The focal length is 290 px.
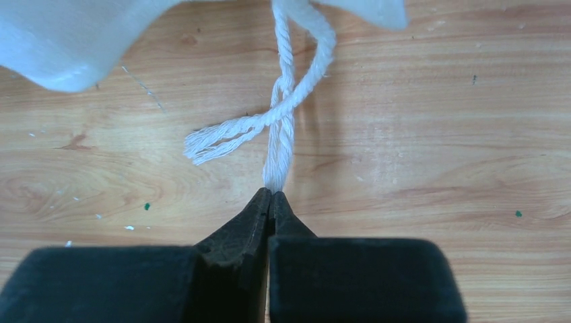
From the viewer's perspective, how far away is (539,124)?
0.15 meters

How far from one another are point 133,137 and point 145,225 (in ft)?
0.21

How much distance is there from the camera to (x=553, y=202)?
0.520 ft

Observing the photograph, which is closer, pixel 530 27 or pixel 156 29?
pixel 530 27

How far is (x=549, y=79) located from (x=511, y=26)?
33 millimetres

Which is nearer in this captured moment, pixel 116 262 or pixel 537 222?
pixel 116 262

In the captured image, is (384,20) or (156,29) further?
(156,29)

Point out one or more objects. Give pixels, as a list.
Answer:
- white cord [279,151]

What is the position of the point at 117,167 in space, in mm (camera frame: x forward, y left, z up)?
(202, 116, -6)

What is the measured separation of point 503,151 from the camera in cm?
15.6

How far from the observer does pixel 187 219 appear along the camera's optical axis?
20.3 centimetres

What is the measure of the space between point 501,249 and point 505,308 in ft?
0.14

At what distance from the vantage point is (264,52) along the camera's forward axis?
16.4 centimetres

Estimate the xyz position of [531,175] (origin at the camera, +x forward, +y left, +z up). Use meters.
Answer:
(0.157, -0.137, -0.009)

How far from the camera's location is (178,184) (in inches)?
7.73

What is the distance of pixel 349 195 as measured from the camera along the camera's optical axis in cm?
17.8

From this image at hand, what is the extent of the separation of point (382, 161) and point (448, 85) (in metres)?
0.05

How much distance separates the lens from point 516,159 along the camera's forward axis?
0.16 metres
